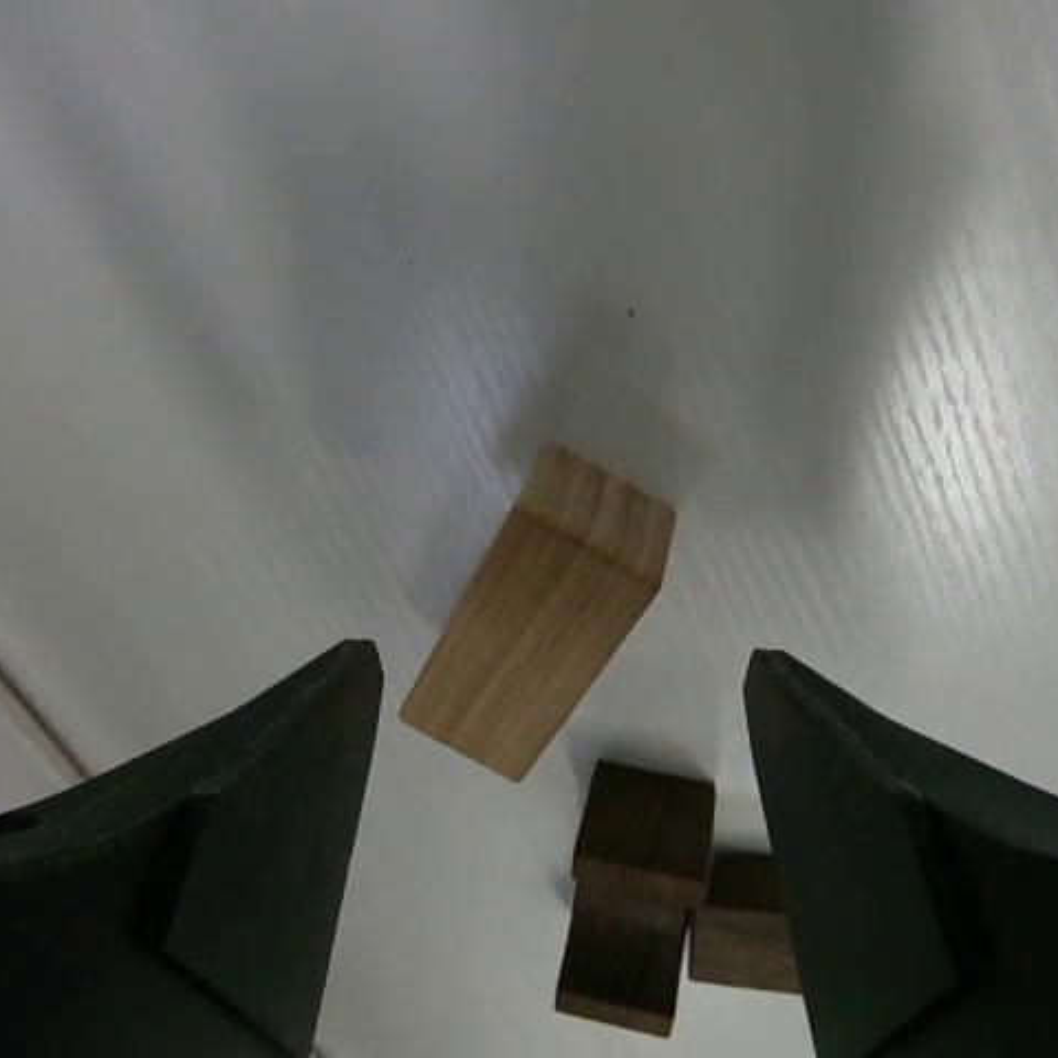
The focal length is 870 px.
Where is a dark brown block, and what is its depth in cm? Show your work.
Position in the image: (743, 948)
Edges: (745, 854), (745, 986)
Span in the image = 986 − 854 = 132 px
True span ≈ 3.2 cm
Depth = focal length × true span / span in the image = 870 × 3.2 / 132 = 21.1 cm
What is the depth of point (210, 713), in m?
0.231
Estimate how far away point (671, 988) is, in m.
0.212
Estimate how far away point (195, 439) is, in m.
0.191
